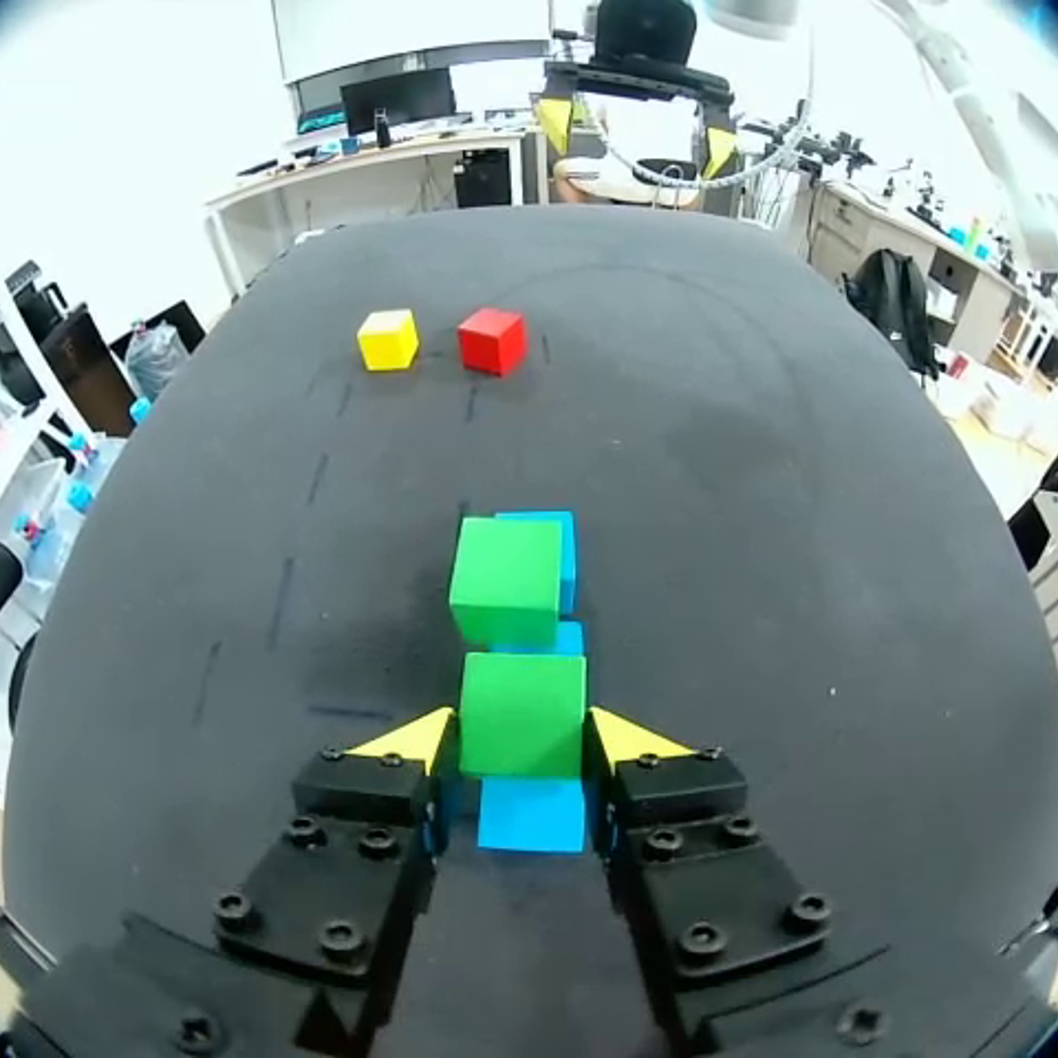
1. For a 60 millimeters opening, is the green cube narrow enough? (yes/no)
yes
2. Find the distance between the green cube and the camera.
About 104 millimeters.
